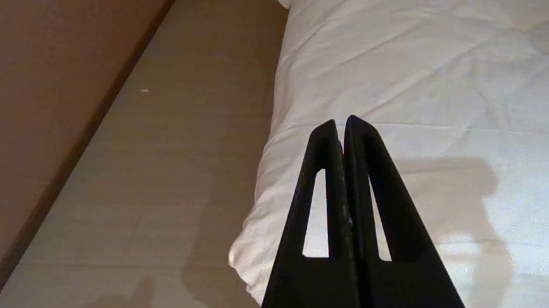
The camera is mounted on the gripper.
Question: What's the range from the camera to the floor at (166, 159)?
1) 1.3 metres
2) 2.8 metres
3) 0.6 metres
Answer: 1) 1.3 metres

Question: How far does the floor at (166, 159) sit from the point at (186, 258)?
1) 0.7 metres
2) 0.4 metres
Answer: 2) 0.4 metres

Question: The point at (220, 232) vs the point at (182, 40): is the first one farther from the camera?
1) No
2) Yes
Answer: 1) No

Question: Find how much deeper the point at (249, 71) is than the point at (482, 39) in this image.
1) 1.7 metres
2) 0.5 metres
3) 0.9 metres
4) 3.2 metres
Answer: 3) 0.9 metres

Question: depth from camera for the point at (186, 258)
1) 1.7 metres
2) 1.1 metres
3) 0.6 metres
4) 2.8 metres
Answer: 2) 1.1 metres

